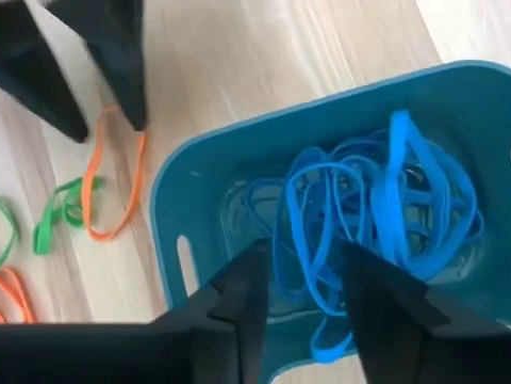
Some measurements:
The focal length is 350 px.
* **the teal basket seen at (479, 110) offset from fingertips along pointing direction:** 5.2 centimeters.
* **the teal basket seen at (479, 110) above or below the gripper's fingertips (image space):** Above.
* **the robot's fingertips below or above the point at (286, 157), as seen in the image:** Below.
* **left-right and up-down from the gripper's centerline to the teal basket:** 7.6 centimeters right, 3.8 centimeters up.
